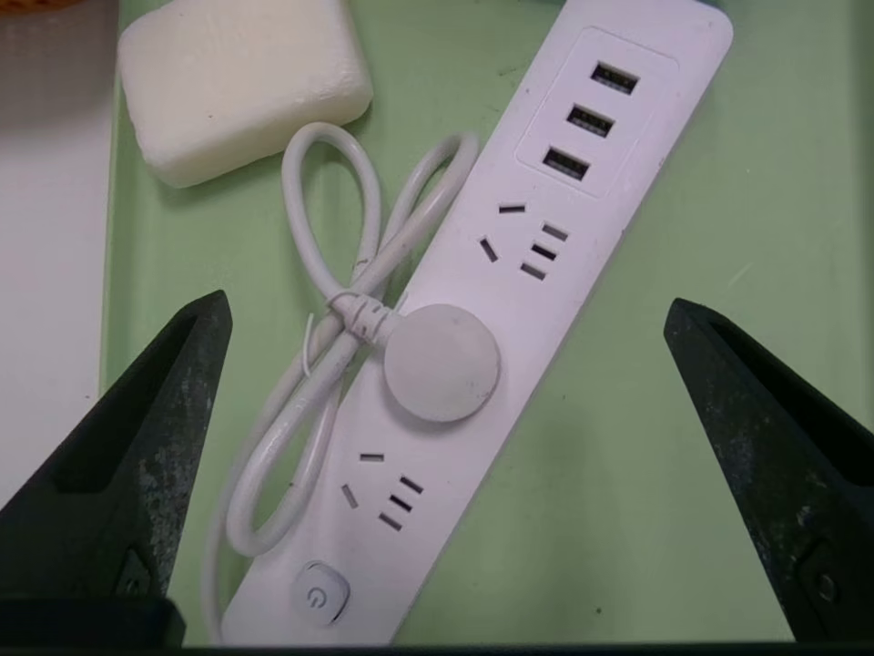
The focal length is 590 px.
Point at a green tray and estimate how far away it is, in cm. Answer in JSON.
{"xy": [600, 554], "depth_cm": 18.7}
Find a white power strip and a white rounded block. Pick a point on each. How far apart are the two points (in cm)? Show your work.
White power strip: pixel (628, 57), depth ≈ 16.7 cm
White rounded block: pixel (244, 69), depth ≈ 20.2 cm
Offset in the image plane ≈ 12.0 cm
Depth offset = 20.2 - 16.7 = 3.5 cm
Distance = √(offset in the image plane² + depth offset²) = √(12.0² + 3.5²) = 12.5 cm
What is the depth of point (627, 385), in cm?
18.9
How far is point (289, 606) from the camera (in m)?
0.179
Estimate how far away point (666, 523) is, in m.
0.183
